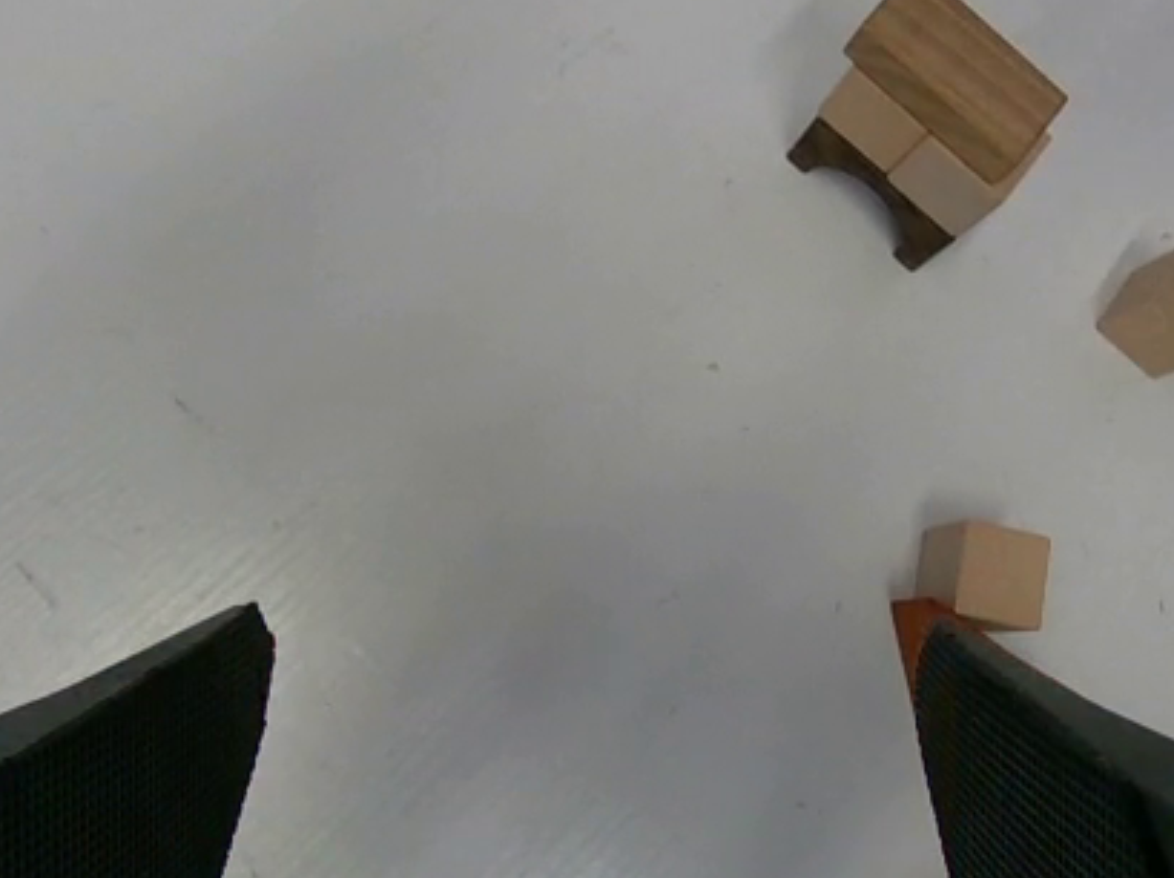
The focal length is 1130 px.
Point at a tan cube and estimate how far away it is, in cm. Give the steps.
Pixel: (983, 566)
Endpoints: (918, 564), (1046, 585)
Apparent size = √((1046 - 918)² + (585 - 564)²) = 130 px
True size ≈ 3.9 cm
Distance from the camera = focal length · true size / apparent size = 1130 · 3.9 / 130 = 33.9 cm
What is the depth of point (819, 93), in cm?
38.9
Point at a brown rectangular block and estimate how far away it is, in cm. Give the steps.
Pixel: (951, 70)
Endpoints: (880, 8), (1034, 145)
Apparent size = √((1034 - 880)² + (145 - 8)²) = 206 px
True size ≈ 5.8 cm
Distance from the camera = focal length · true size / apparent size = 1130 · 5.8 / 206 = 31.8 cm
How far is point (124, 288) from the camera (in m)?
0.33
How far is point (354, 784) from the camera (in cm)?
32.4
